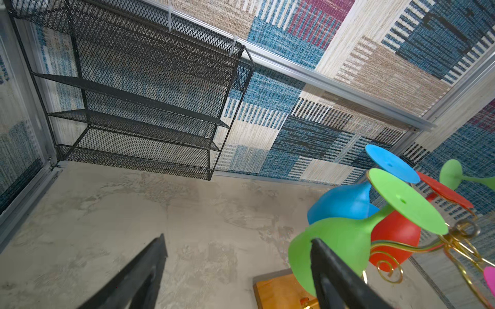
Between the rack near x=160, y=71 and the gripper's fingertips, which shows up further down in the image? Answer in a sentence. In the image, the gripper's fingertips appear further down.
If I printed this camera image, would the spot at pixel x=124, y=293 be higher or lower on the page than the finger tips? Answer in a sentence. In the camera image, the spot at pixel x=124, y=293 appears lower than the finger tips.
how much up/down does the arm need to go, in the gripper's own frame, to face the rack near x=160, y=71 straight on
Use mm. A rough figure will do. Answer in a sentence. In the tool frame, the up-or-down offset from the tool line to the rack near x=160, y=71 is 57 millimetres up.
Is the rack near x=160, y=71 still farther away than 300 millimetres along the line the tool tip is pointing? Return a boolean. true
